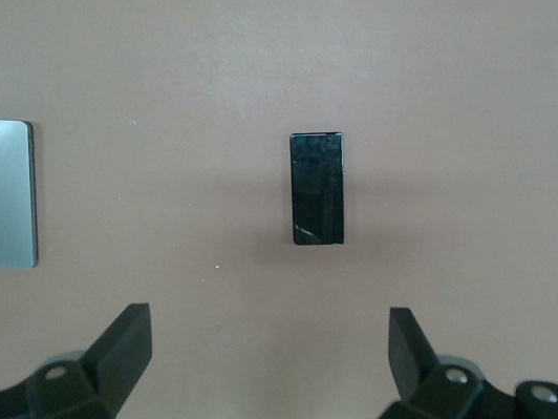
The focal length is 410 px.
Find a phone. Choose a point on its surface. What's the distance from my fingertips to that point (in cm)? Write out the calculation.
Where the fingertips would meet: at (273, 316), depth ≈ 16.4 cm
Phone: at (319, 187), depth ≈ 56.1 cm
Forward = object depth − fingertip depth = 56.1 − 16.4 = 39.7 cm
Right of the fingertips ≈ 3.7 cm
Down from the fingertips ≈ -3.4 cm
Total distance = √(forward² + right² + down²) = √(39.7² + 3.7² + (-3.4)²) = 40.0 cm
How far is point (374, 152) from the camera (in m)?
0.56
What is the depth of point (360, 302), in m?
0.59
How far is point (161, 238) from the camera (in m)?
0.58
